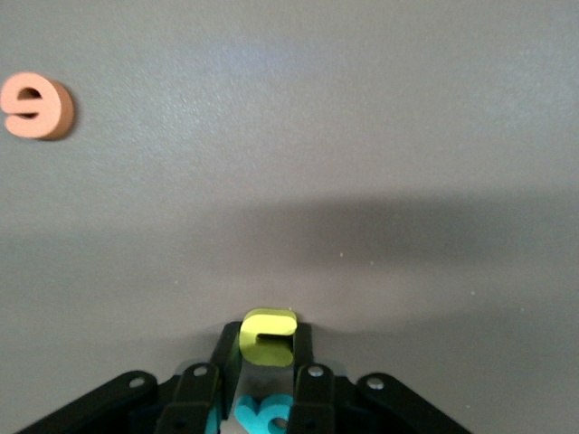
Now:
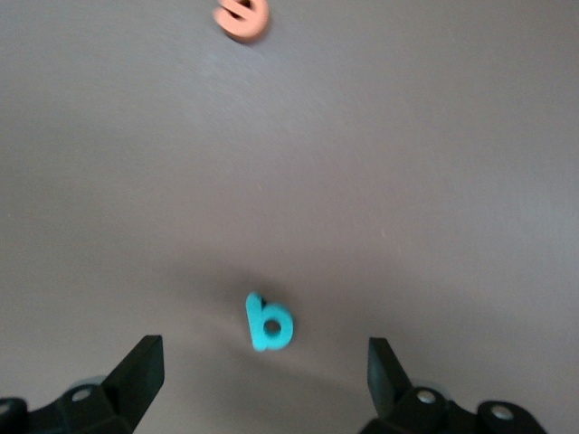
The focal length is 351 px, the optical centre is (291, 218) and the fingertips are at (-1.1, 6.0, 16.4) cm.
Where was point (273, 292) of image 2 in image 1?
[261, 386]
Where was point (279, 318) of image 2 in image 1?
[281, 414]
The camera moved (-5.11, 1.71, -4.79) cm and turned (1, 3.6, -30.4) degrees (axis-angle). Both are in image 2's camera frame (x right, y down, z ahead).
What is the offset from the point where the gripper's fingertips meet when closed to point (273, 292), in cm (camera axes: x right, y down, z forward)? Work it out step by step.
Match in image 1: (261, 386)
Lens distortion: small
Corrected for the turn = (261, 386) rotated by (-1, -3.6, 30.4) degrees = (155, 351)
Shift in x = 155 - 273 = -118 px
Pixels from centre = 155 - 291 = -136 px
Depth = (focal length * move right - pixels from centre * move ahead) / shift = (351 * (-5.11) - (-136) * (-4.79)) / (-118) = (-1793.61 - 651.44) / (-118) = -2445.05 / (-118) = 20.7 cm
Right of the camera = (x - centre x) * depth / focal length = (273 - 291) * 20.7 / 351 = -1.1 cm
Down from the camera = (y - centre y) * depth / focal length = (292 - 218) * 20.7 / 351 = 4.4 cm
Offset = (right, down, depth) - fingertips = (-1.1, 4.4, 20.7) - (-1.1, 6.0, 16.4) = (0.0, -1.6, 4.3) cm
Between the fingers? no
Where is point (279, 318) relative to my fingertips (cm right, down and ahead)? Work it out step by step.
Match in image 1: (281, 414)
Lens distortion: small
Corrected for the turn = (281, 414) rotated by (-1, -3.6, 30.4) degrees = (158, 386)
Shift in x = 158 - 279 = -121 px
Pixels from centre = 158 - 291 = -133 px
Depth = (focal length * move right - pixels from centre * move ahead) / shift = (351 * (-5.11) - (-133) * (-4.79)) / (-121) = (-1793.61 - 637.07) / (-121) = -2430.68 / (-121) = 20.1 cm
Right of the camera = (x - centre x) * depth / focal length = (279 - 291) * 20.1 / 351 = -0.7 cm
Down from the camera = (y - centre y) * depth / focal length = (318 - 218) * 20.1 / 351 = 5.7 cm
Offset = (right, down, depth) - fingertips = (-0.7, 5.7, 20.1) - (-1.1, 6.0, 16.4) = (0.4, -0.3, 3.7) cm
Between the fingers? no
